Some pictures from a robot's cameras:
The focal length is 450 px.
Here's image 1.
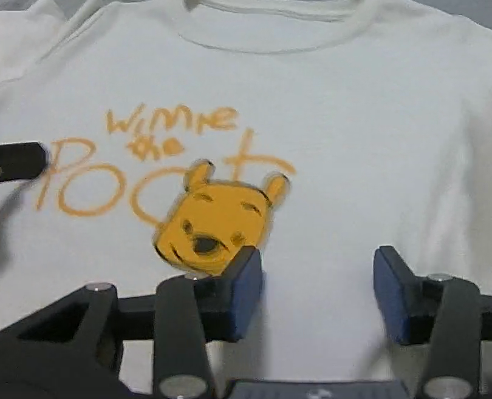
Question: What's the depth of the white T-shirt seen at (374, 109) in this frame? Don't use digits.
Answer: two hundred fourteen millimetres

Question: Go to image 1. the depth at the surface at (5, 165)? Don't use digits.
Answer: one hundred ninety-six millimetres

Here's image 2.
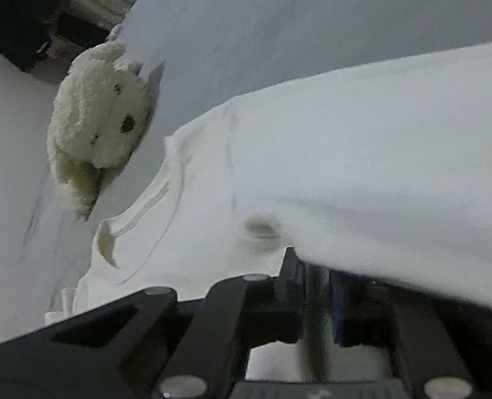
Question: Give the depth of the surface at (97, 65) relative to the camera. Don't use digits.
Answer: four hundred ninety-seven millimetres

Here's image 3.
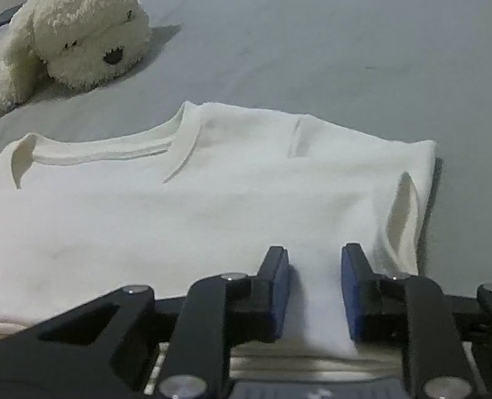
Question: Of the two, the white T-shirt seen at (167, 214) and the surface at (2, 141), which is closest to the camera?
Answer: the white T-shirt seen at (167, 214)

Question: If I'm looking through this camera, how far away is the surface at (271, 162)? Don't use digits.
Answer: one hundred ninety-two millimetres

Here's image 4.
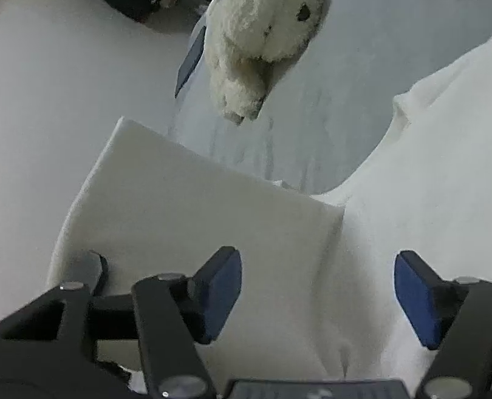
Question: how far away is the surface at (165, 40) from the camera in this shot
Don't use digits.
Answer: two thousand four hundred seventy millimetres

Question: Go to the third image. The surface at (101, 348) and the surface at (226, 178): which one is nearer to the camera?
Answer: the surface at (101, 348)

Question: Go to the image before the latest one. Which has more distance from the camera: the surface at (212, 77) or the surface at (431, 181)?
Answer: the surface at (212, 77)

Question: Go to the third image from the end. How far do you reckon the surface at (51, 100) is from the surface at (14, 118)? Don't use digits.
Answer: three hundred four millimetres

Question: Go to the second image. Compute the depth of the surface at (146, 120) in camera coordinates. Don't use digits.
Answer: five hundred seventeen millimetres

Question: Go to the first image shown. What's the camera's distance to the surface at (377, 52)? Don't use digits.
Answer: two hundred forty-two millimetres

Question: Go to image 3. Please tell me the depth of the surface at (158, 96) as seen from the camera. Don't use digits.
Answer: three hundred thirty-six millimetres

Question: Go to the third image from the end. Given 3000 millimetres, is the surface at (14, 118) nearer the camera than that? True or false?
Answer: true

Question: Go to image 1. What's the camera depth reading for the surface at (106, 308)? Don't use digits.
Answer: eighty-eight millimetres

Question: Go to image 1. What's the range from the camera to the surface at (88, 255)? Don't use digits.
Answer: one hundred eighty millimetres

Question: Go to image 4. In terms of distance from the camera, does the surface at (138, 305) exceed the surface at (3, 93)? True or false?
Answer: false

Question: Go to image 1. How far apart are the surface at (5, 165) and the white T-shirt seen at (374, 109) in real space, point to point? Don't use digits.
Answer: one hundred eighty-four millimetres

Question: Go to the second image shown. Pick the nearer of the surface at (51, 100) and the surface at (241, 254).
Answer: the surface at (241, 254)

